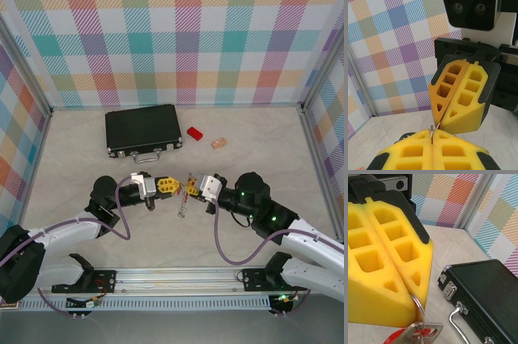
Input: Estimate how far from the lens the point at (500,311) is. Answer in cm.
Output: 47.1cm
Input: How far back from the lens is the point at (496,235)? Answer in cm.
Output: 82.6cm
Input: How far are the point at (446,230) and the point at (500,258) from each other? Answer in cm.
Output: 21.6cm
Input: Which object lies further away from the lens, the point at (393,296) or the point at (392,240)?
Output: The point at (392,240)
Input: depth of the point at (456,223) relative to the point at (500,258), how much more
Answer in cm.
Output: 15.3cm
